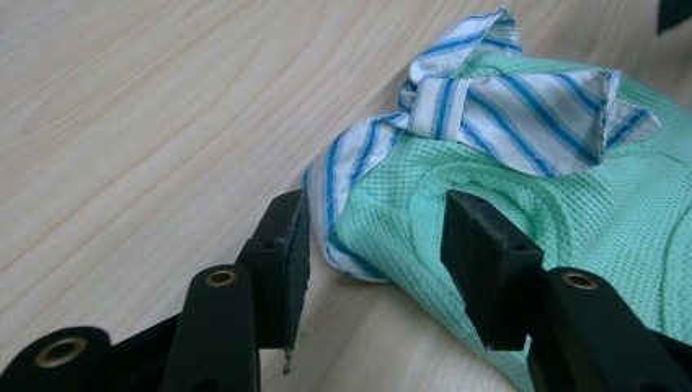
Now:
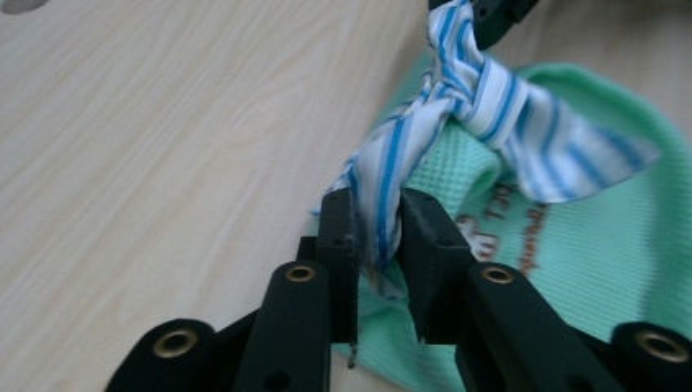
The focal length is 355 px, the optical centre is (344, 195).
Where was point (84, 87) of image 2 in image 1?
[224, 61]
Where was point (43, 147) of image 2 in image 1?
[168, 135]
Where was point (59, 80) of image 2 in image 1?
[190, 41]
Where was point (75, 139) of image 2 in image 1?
[213, 136]
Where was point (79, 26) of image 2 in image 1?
out of view
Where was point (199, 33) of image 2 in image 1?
[377, 30]
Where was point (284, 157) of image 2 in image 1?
hidden
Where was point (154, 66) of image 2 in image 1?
[318, 58]
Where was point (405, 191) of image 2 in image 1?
moved
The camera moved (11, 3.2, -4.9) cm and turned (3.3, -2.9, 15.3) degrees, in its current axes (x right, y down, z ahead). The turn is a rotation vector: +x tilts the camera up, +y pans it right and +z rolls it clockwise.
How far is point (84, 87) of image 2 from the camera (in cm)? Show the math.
In image 1: (224, 61)
Lens distortion: small
Without the rotation = (224, 61) rotated by (-3.3, 2.9, -15.3) degrees = (218, 118)
Parallax in x = 218 - 84 = 134 px
Pixels from centre = 218 - 344 = -126 px
Depth = (focal length · move right - pixels from centre · move ahead) / parallax = (355 · 11 - (-126) · (-4.9)) / 134 = (3905 - 617.4) / 134 = 3287.6 / 134 = 24.5 cm
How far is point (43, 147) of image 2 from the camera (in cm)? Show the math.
In image 1: (168, 135)
Lens distortion: small
Without the rotation = (168, 135) rotated by (-3.3, 2.9, -15.3) degrees = (184, 201)
Parallax in x = 184 - 43 = 141 px
Pixels from centre = 184 - 344 = -160 px
Depth = (focal length · move right - pixels from centre · move ahead) / parallax = (355 · 11 - (-160) · (-4.9)) / 141 = (3905 - 784) / 141 = 3121 / 141 = 22.1 cm
